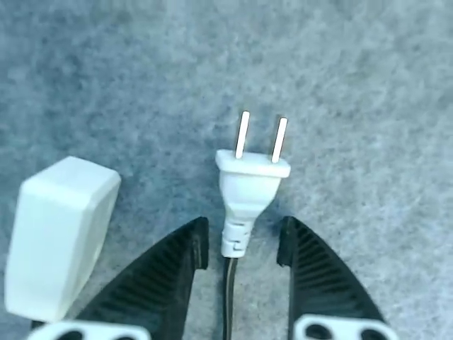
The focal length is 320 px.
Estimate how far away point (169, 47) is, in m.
0.10
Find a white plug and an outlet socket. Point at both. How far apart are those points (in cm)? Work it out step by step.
White plug: at (253, 185), depth ≈ 10.2 cm
Outlet socket: at (60, 241), depth ≈ 9.1 cm
Gap in the image plane ≈ 5.8 cm
Depth gap = 10.2 − 9.1 = 1.1 cm
Straight-line distance = √(gap in the image plane² + depth gap²) = √(5.8² + 1.1²) = 5.9 cm
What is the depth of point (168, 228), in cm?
12.0
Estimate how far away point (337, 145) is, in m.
0.11
